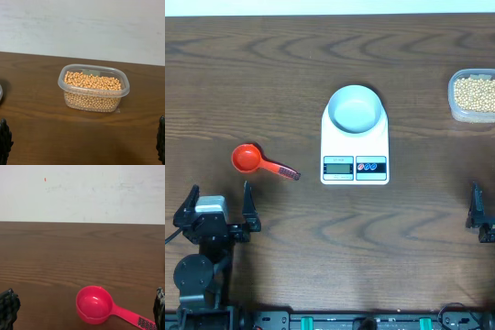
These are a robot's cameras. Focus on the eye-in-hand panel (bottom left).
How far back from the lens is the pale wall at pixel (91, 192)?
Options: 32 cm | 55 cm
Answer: 55 cm
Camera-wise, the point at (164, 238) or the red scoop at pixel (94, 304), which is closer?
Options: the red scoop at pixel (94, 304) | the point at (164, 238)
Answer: the red scoop at pixel (94, 304)
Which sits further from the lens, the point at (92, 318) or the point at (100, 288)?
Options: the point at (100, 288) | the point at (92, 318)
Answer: the point at (100, 288)
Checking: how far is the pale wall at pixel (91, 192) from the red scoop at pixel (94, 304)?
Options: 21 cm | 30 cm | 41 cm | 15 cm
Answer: 41 cm
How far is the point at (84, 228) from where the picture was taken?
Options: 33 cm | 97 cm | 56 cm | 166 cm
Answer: 56 cm
